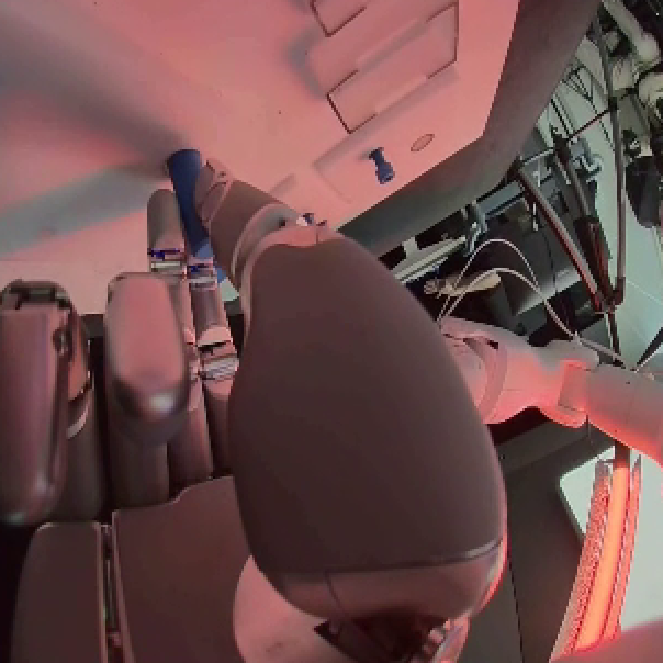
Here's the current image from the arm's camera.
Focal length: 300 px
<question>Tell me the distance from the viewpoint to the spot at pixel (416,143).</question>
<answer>0.224 metres.</answer>
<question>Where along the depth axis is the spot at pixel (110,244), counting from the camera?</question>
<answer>0.144 metres.</answer>
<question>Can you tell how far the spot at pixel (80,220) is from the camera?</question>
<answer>0.111 metres.</answer>
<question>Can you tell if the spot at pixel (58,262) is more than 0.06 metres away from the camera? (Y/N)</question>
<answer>Y.</answer>
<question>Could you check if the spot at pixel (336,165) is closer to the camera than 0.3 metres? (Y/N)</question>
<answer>Y.</answer>
